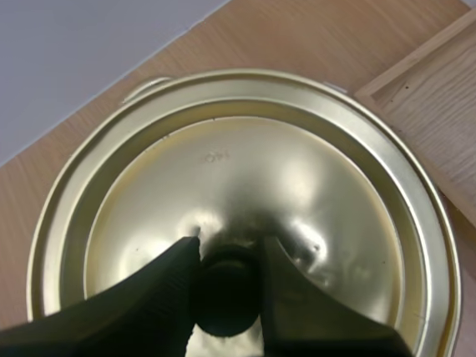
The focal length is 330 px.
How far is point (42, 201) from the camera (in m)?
0.267
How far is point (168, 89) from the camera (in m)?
0.136
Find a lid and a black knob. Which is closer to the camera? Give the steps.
Lid: pixel (275, 169), depth ≈ 13.9 cm
Black knob: pixel (226, 294), depth ≈ 10.9 cm
Comparison: 10.9 < 13.9
Closer to the camera: black knob
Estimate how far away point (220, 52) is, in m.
0.276
